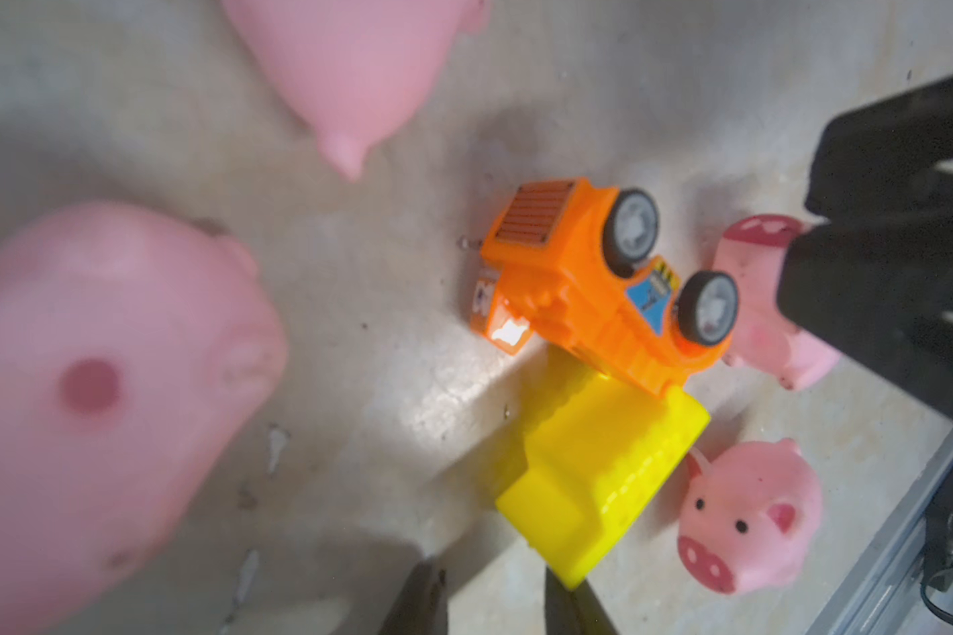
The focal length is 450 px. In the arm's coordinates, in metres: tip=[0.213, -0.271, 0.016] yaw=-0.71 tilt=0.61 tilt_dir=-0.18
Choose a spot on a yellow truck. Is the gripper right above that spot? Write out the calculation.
Yellow truck: pixel (596, 479)
Going straight down, the gripper lands at: (471, 559)
Offset right in the picture ≈ 0.009 m
Offset up in the picture ≈ 0.026 m
Picture right, in the arm's axes = (cos(yaw), sin(yaw)) = (cos(-0.71), sin(-0.71)) = (0.758, -0.652)
Picture up, in the arm's axes = (-sin(yaw), cos(yaw)) = (0.652, 0.758)
Move = offset right × picture right + offset up × picture up = 0.009 × (0.758, -0.652) + 0.026 × (0.652, 0.758) = (0.024, 0.014) m
New position = tip + move = (0.213, -0.271) + (0.024, 0.014) = (0.237, -0.257) m
Length of the move = √(0.024² + 0.014²) = 0.028 m
Lined up (within 0.02 m)? 0.028 ≥ 0.02, so no
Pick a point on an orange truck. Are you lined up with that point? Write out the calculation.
Orange truck: pixel (589, 284)
Going straight down, the gripper lands at: (471, 559)
Offset right in the picture ≈ 0.004 m
Offset up in the picture ≈ 0.059 m
Picture right, in the arm's axes = (cos(yaw), sin(yaw)) = (cos(-0.71), sin(-0.71)) = (0.758, -0.652)
Picture up, in the arm's axes = (-sin(yaw), cos(yaw)) = (0.652, 0.758)
Move = offset right × picture right + offset up × picture up = 0.004 × (0.758, -0.652) + 0.059 × (0.652, 0.758) = (0.042, 0.042) m
New position = tip + move = (0.213, -0.271) + (0.042, 0.042) = (0.255, -0.229) m
Length of the move = √(0.042² + 0.042²) = 0.059 m
Lined up (within 0.02 m)? 0.059 ≥ 0.02, so no
